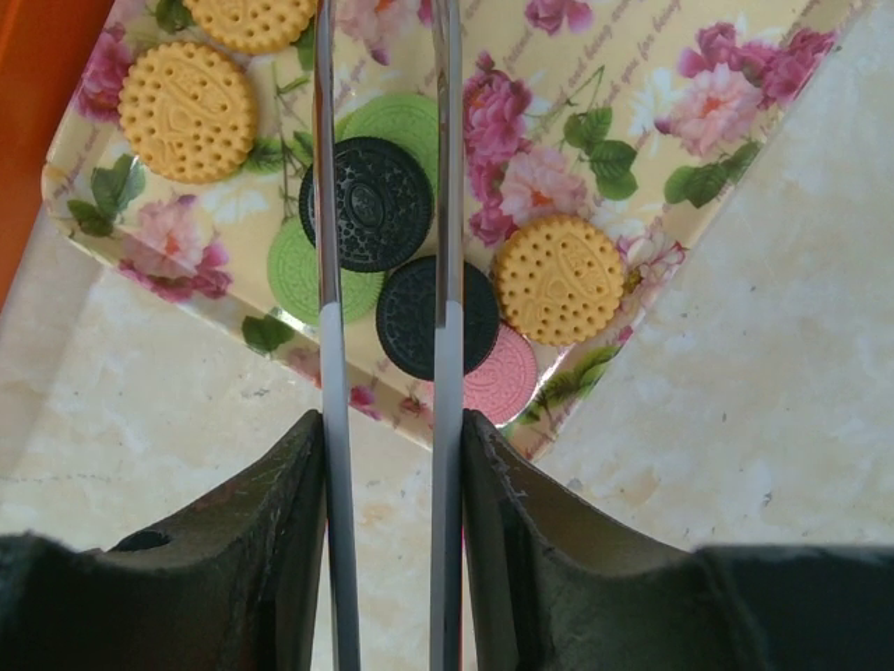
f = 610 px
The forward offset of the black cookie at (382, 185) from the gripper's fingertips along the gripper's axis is 3.6 in.
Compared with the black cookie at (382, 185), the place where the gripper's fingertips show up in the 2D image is lower.
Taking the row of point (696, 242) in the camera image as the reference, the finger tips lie below it.
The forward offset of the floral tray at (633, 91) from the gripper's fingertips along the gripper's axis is 5.1 in.
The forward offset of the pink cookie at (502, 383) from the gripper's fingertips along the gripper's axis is 2.3 in.
